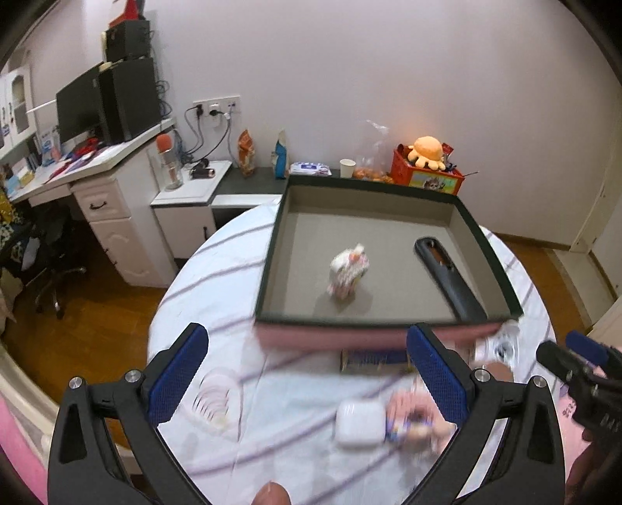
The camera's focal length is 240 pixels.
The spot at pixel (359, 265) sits 23 cm from the camera.
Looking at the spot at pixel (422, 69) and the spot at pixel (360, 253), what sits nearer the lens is the spot at pixel (360, 253).
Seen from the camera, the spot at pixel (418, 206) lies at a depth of 35 cm.
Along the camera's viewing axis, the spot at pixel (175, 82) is 82 cm out.
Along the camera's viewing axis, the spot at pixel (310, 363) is 21 cm out.
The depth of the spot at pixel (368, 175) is 108 cm.
